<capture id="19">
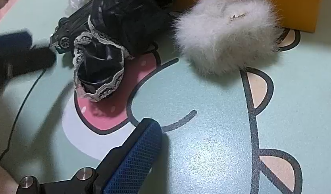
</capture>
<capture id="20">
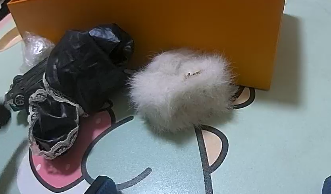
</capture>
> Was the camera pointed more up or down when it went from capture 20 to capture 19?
down
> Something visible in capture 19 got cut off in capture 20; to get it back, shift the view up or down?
down
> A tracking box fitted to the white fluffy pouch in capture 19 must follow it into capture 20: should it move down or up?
down
